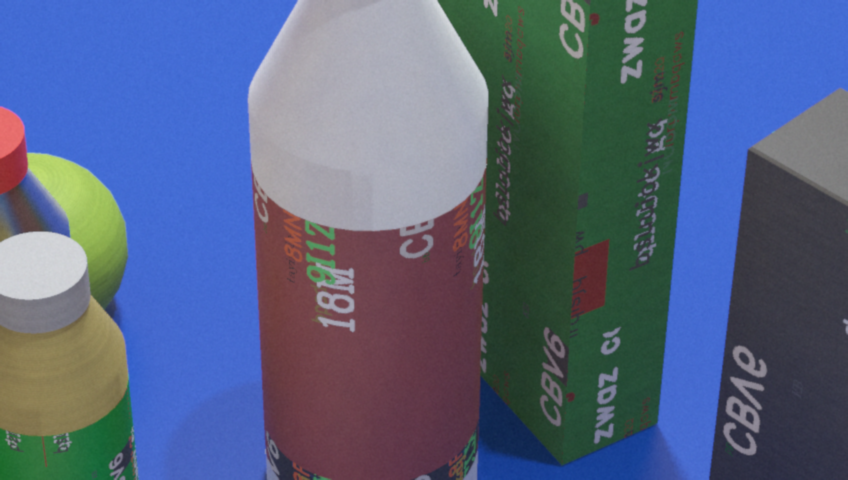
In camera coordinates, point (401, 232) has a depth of 68.5 centimeters.
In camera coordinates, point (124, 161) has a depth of 91.9 centimeters.
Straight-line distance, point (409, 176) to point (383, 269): 3.3 centimeters.
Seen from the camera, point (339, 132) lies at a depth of 66.7 centimeters.
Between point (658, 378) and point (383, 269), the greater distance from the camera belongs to point (658, 378).
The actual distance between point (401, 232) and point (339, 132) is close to 3.7 centimeters.
